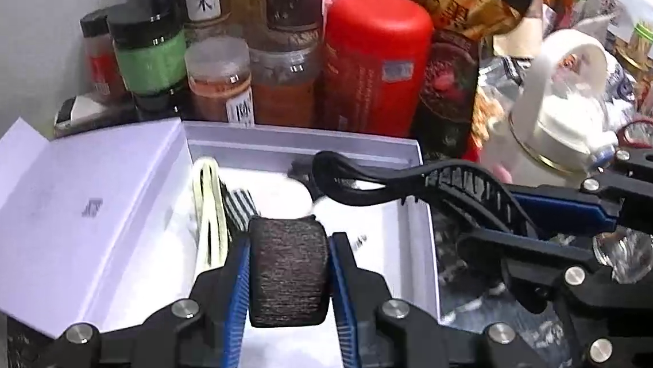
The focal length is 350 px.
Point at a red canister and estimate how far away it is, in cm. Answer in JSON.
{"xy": [377, 66], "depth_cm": 28.9}
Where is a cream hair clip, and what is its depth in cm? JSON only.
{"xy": [206, 215], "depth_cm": 26.3}
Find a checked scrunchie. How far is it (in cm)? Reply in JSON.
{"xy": [240, 207], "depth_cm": 27.9}
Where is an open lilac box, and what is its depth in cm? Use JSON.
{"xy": [426, 238], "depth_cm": 23.9}
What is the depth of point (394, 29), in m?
0.273
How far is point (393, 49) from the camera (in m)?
0.278
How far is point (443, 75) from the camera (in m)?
0.337
